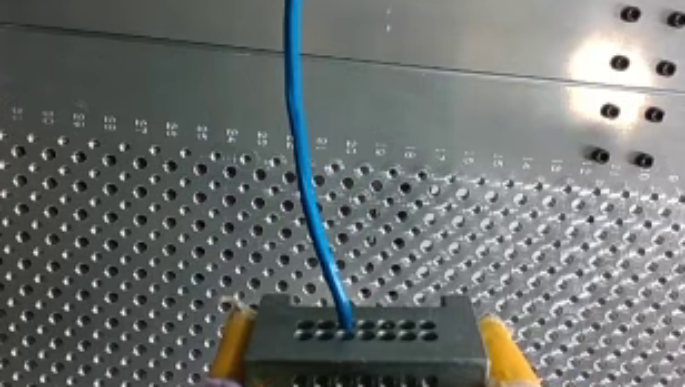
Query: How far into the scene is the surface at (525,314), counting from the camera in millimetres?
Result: Roughly 480 mm.
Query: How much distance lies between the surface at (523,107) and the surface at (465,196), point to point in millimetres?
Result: They're about 70 mm apart.
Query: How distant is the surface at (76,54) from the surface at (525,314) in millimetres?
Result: The distance is about 352 mm.
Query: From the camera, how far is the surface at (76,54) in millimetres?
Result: I'd say 439 mm.
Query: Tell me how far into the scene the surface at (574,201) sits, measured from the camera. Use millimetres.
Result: That's 458 mm.
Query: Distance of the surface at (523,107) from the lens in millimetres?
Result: Roughly 443 mm.
